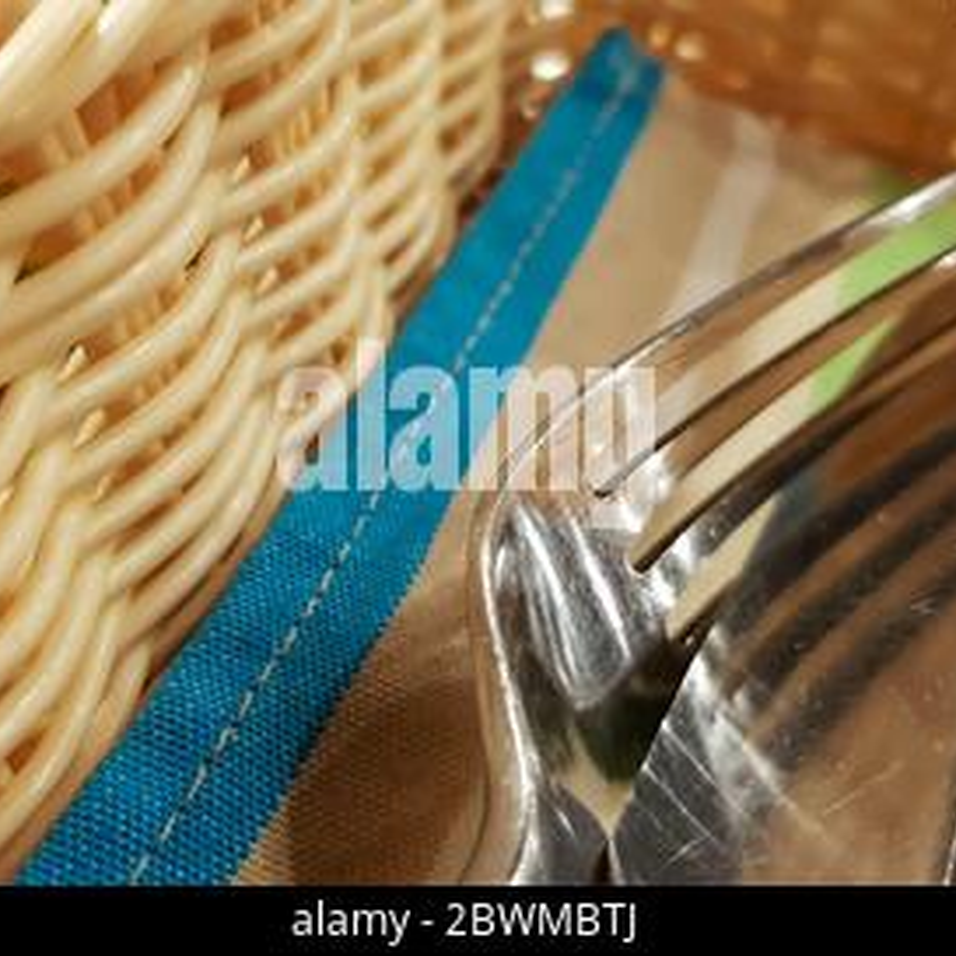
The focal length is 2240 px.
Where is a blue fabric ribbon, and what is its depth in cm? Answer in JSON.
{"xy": [344, 534], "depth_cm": 20.0}
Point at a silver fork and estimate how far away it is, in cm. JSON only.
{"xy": [751, 520], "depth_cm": 20.3}
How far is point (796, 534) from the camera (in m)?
0.202
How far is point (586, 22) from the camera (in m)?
0.276
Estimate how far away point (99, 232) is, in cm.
16.3
